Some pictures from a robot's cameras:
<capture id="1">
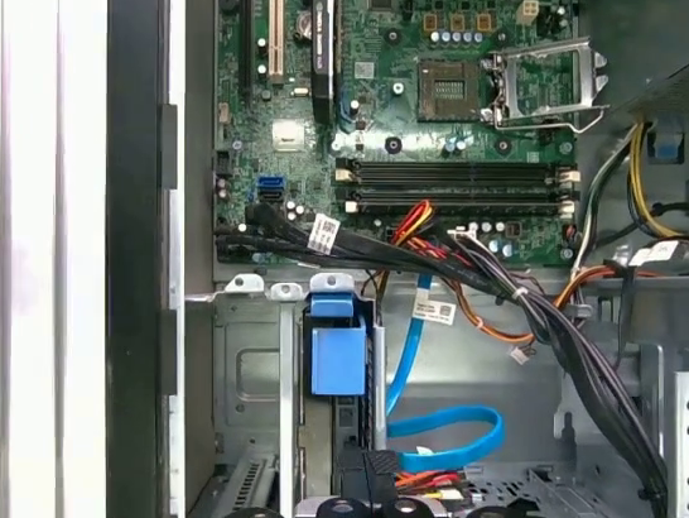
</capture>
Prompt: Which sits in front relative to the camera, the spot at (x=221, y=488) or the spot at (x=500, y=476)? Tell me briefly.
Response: The spot at (x=221, y=488), it seems.

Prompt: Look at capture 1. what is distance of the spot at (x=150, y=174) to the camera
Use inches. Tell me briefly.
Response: 7.1 inches.

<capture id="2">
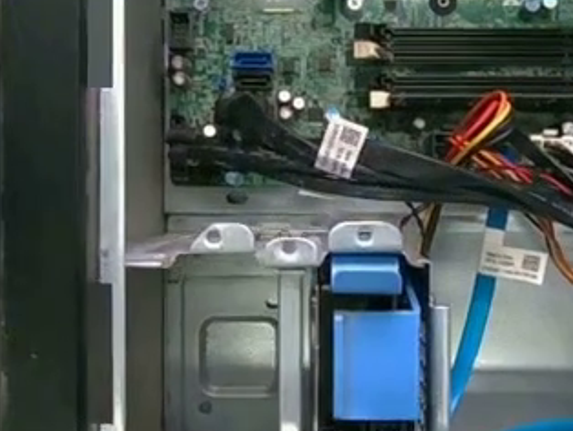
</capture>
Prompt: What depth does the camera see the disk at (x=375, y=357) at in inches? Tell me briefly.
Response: About 6.9 inches from the camera.

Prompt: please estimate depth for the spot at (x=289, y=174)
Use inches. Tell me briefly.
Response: 10.1 inches.

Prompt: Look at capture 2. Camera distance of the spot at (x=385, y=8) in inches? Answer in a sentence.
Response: I'd say 12.2 inches.

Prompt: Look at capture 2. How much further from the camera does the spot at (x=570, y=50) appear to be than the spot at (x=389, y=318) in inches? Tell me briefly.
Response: Estimated 4.9 inches.

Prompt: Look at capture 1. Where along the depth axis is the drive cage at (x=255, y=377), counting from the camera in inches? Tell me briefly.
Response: Somewhere near 13.6 inches.

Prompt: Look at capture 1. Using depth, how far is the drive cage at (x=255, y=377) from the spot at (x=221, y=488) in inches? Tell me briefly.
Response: 3.0 inches

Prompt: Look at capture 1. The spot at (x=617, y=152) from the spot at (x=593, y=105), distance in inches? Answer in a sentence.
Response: The distance is about 1.5 inches.

